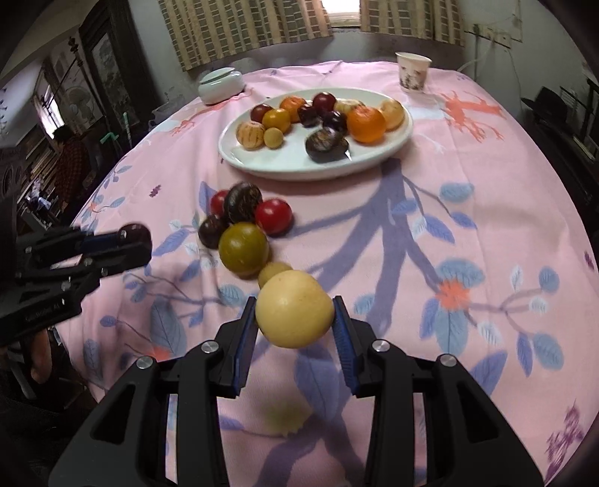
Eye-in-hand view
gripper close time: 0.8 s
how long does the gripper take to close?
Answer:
0.8 seconds
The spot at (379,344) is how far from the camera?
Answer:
Approximately 7.5 cm.
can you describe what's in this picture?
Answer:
a black gripper is at a pale yellow round fruit on a table, with more small fruits nearby, a white plate of fruit behind them and another black gripper on the left.
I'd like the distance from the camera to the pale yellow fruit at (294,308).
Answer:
Approximately 9.7 cm.
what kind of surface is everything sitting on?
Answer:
it's a table covered with a pink cloth that has a blue and purple branch and leaf pattern.
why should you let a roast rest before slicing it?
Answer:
resting helps the meat hold on to its juices so it stays moist when you cut it.
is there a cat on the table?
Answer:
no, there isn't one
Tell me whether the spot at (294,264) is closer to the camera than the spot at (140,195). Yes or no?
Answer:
Yes.
